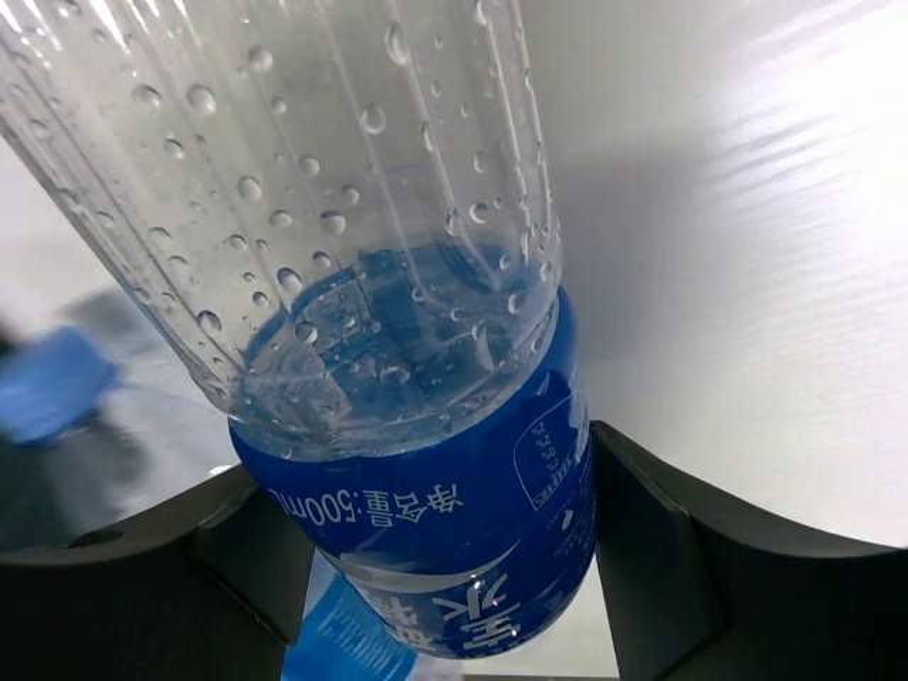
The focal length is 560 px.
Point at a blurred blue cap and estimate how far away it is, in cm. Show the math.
Pixel: (50, 383)
Edge pixels: (30, 344), (72, 426)
Apparent size = √((72 − 30)² + (426 − 344)²) = 92 px
Physical size ≈ 2.4 cm
Depth = focal length × physical size ÷ apparent size = 560 × 2.4 ÷ 92 = 14.6 cm
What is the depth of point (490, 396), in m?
0.077
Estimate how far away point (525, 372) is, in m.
0.078
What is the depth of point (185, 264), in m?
0.066
